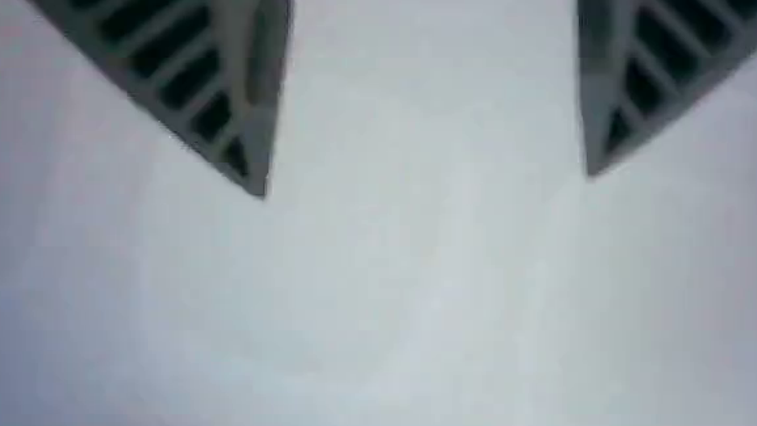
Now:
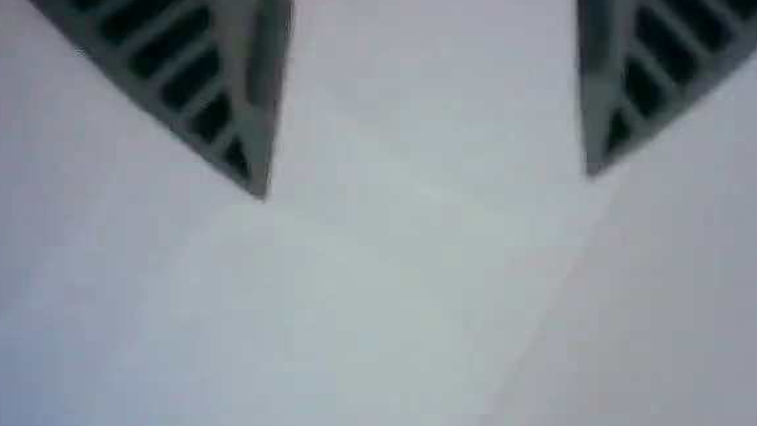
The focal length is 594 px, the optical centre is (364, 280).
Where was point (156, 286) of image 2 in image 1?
[24, 391]
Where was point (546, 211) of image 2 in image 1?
[356, 205]
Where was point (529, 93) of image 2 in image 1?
[306, 105]
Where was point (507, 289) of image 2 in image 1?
[344, 285]
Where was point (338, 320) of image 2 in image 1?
[201, 366]
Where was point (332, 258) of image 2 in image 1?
[177, 312]
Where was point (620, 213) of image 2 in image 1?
[422, 184]
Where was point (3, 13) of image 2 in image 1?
out of view
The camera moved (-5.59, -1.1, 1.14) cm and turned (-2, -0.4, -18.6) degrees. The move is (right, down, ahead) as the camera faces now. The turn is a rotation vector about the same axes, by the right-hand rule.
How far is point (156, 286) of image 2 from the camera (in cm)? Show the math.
Same point in image 1: (24, 391)
Lens distortion: small
Corrected for the turn = (24, 391) rotated by (2, 0.4, 18.6) degrees = (16, 257)
Shift in x = 16 - 156 = -140 px
Pixels from centre = 16 - 364 = -348 px
Depth = (focal length * move right - pixels from centre * move ahead) / shift = (594 * (-5.59) - (-348) * 1.14) / (-140) = (-3320.46 - (-396.72)) / (-140) = -2923.74 / (-140) = 20.9 cm
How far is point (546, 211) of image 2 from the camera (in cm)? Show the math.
Same point in image 1: (356, 205)
Lens distortion: small
Corrected for the turn = (356, 205) rotated by (2, 0.4, 18.6) degrees = (388, 186)
Shift in x = 388 - 546 = -158 px
Pixels from centre = 388 - 364 = 24 px
Depth = (focal length * move right - pixels from centre * move ahead) / shift = (594 * (-5.59) - 24 * 1.14) / (-158) = (-3320.46 - 27.36) / (-158) = -3347.82 / (-158) = 21.2 cm
